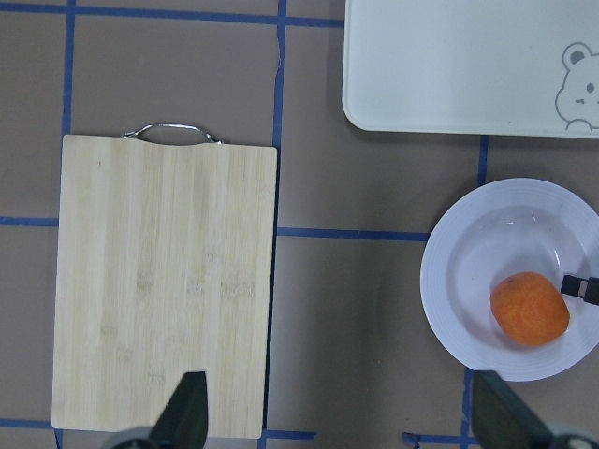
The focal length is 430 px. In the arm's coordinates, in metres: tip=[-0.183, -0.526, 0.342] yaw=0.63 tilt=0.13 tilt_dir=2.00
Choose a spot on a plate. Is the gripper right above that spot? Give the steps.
Plate: at (517, 224)
Going straight down, the gripper lands at: (308, 279)
Error right in the picture ≈ 0.238 m
Error up in the picture ≈ 0.059 m
Picture right, in the arm's axes = (cos(yaw), sin(yaw)) = (cos(0.63), sin(0.63)) = (0.808, 0.589)
Picture up, in the arm's axes = (-sin(yaw), cos(yaw)) = (-0.589, 0.808)
Move = error right × picture right + error up × picture up = 0.238 × (0.808, 0.589) + 0.059 × (-0.589, 0.808) = (0.158, 0.188) m
Target = tip + move = (-0.183, -0.526) + (0.158, 0.188) = (-0.025, -0.338) m
Length of the move = √(0.158² + 0.188²) = 0.246 m
Lined up (within 0.02 m)? 0.246 ≥ 0.02, so no
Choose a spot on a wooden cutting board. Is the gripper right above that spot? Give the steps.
Wooden cutting board: at (165, 231)
Going straight down, the gripper lands at: (308, 279)
Error right in the picture ≈ -0.161 m
Error up in the picture ≈ 0.059 m
Picture right, in the arm's axes = (cos(yaw), sin(yaw)) = (cos(0.63), sin(0.63)) = (0.808, 0.589)
Picture up, in the arm's axes = (-sin(yaw), cos(yaw)) = (-0.589, 0.808)
Move = error right × picture right + error up × picture up = -0.161 × (0.808, 0.589) + 0.059 × (-0.589, 0.808) = (-0.165, -0.047) m
Target = tip + move = (-0.183, -0.526) + (-0.165, -0.047) = (-0.348, -0.573) m
Length of the move = √((-0.165)² + (-0.047)²) = 0.172 m
Lined up (within 0.02 m)? 0.172 ≥ 0.02, so no
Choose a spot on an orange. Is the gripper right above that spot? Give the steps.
Orange: at (529, 308)
Going straight down, the gripper lands at: (308, 279)
Error right in the picture ≈ 0.231 m
Error up in the picture ≈ -0.028 m
Picture right, in the arm's axes = (cos(yaw), sin(yaw)) = (cos(0.63), sin(0.63)) = (0.808, 0.589)
Picture up, in the arm's axes = (-sin(yaw), cos(yaw)) = (-0.589, 0.808)
Move = error right × picture right + error up × picture up = 0.231 × (0.808, 0.589) + (-0.028) × (-0.589, 0.808) = (0.203, 0.113) m
Target = tip + move = (-0.183, -0.526) + (0.203, 0.113) = (0.020, -0.413) m
Length of the move = √(0.203² + 0.113²) = 0.232 m
Lined up (within 0.02 m)? 0.232 ≥ 0.02, so no
